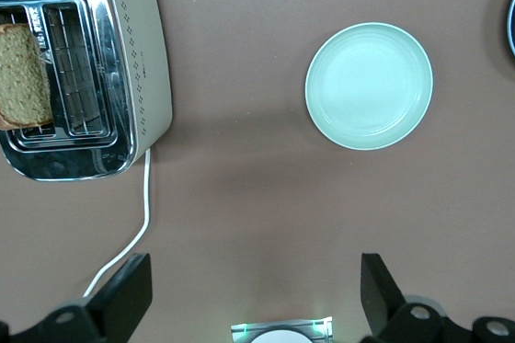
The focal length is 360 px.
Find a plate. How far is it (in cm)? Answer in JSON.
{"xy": [370, 74], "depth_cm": 56.1}
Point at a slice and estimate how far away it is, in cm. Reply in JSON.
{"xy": [16, 89], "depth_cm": 36.0}
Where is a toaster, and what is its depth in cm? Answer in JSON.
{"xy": [89, 11], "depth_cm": 35.8}
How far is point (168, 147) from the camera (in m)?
0.59
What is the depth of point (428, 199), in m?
0.62
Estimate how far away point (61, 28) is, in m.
0.38
